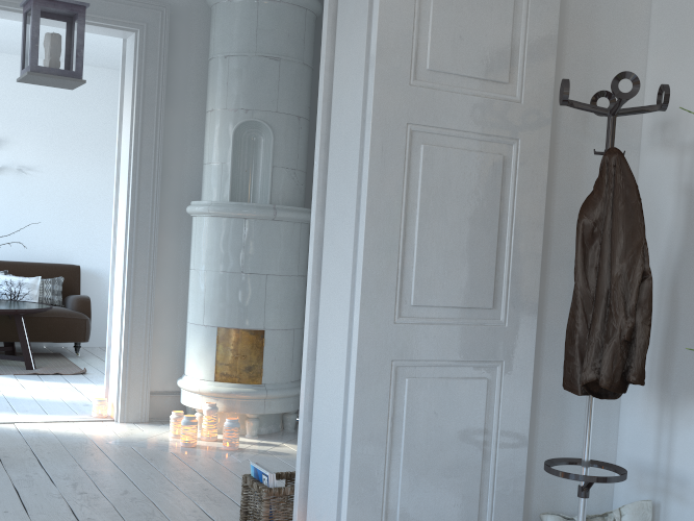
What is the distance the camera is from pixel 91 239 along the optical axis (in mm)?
9359

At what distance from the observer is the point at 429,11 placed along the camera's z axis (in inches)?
111

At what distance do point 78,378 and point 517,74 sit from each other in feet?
17.0

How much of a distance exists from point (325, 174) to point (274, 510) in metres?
1.16

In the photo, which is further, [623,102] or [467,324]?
[467,324]

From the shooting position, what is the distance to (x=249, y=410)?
17.2 feet

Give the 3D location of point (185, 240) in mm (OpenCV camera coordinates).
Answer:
(-994, -123, 5710)

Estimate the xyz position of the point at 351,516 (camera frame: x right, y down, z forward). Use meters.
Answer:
(0.01, 0.77, 2.75)

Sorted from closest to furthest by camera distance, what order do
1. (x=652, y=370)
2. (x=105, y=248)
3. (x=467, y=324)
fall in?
(x=467, y=324), (x=652, y=370), (x=105, y=248)

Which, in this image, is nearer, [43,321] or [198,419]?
[198,419]

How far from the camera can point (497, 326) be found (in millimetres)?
2973

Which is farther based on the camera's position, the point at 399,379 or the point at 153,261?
the point at 153,261

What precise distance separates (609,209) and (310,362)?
108 cm

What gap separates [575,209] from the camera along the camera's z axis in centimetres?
321

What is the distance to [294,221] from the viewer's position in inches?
211

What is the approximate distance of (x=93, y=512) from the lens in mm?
3629

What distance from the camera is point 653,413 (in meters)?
3.18

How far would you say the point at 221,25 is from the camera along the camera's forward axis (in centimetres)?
539

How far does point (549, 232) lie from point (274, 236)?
94.5 inches

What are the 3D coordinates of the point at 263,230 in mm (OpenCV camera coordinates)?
(-473, -167, 5261)

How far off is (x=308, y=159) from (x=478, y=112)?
10.6ft

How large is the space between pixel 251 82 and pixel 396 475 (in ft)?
10.0

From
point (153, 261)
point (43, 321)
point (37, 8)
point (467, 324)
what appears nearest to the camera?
point (467, 324)
